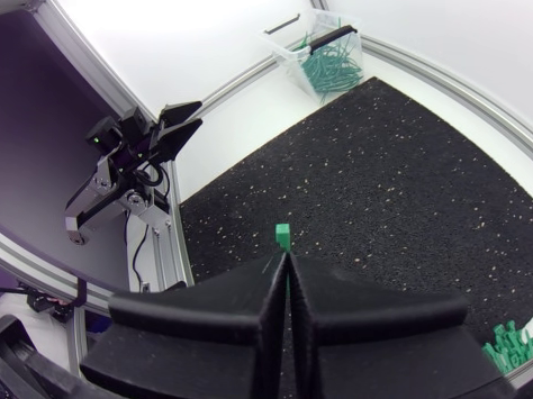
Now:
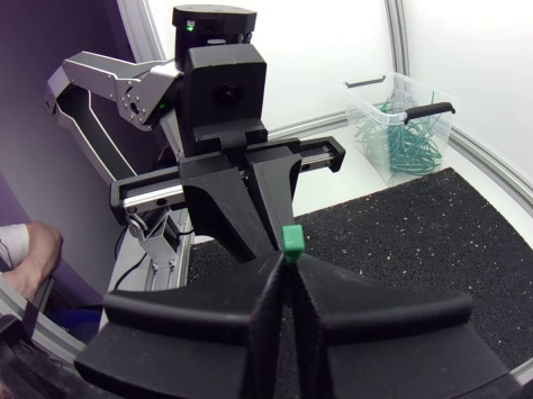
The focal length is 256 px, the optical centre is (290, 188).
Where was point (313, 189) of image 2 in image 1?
[260, 125]
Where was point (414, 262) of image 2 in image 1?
[347, 162]
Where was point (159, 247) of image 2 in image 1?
[155, 215]
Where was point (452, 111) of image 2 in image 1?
[354, 31]
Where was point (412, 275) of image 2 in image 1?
[346, 173]
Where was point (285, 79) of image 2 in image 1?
[214, 43]
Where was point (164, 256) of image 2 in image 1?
[161, 220]
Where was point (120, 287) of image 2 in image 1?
[135, 265]
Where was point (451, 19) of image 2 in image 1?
out of view
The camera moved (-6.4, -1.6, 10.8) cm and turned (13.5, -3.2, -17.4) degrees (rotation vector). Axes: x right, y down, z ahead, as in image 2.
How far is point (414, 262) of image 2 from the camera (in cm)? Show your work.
Same point in image 1: (347, 162)
Lens distortion: too large to triangulate
Depth by eye ~ 34.8 cm
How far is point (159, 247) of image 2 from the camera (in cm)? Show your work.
Same point in image 1: (155, 215)
Lens distortion: too large to triangulate
Depth by eye ~ 41.3 cm
